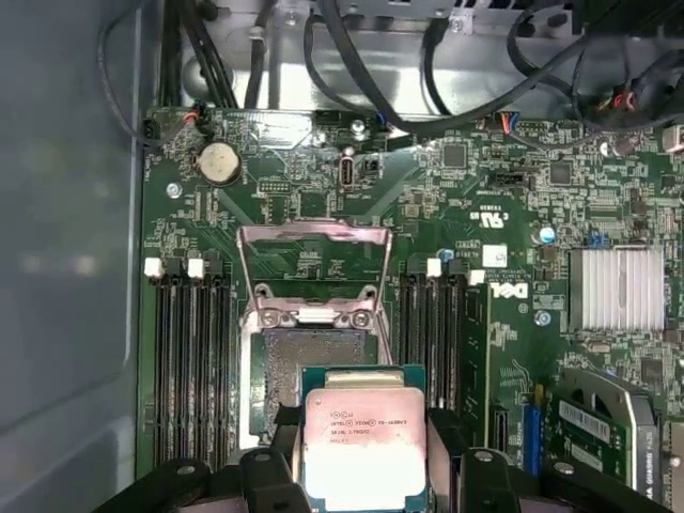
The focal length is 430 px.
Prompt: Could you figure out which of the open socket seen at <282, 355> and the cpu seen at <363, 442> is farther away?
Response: The open socket

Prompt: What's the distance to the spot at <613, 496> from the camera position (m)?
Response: ~0.09 metres

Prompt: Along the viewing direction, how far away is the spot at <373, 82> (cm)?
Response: ~18 centimetres

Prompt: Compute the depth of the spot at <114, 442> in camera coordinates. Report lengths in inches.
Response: ~8 inches

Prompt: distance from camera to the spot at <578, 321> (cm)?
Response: ~22 centimetres

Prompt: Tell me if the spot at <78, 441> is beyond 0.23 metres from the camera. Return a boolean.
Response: False

